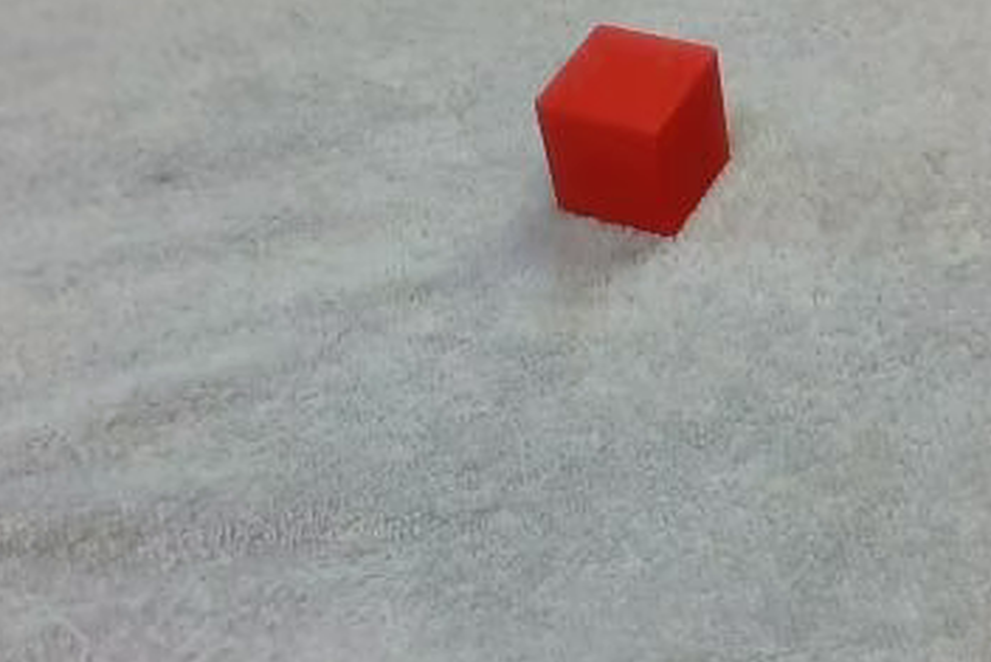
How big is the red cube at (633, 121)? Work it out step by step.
Real span ≈ 5.5 cm
Opposite edges: (613, 224), (651, 34)
Apparent span = √((651 − 613)² + (224 − 34)²) = 194 px
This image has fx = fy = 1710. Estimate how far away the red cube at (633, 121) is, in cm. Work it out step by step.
Distance = focal length × real span ÷ apparent span = 1710 × 5.5 ÷ 194 = 48.5 cm
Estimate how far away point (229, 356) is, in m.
0.483
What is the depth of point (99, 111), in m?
0.568
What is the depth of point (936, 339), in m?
0.456
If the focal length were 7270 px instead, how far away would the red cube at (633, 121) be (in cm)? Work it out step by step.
Distance = focal length × real span ÷ apparent span = 7270 × 5.5 ÷ 194 = 206.1 cm
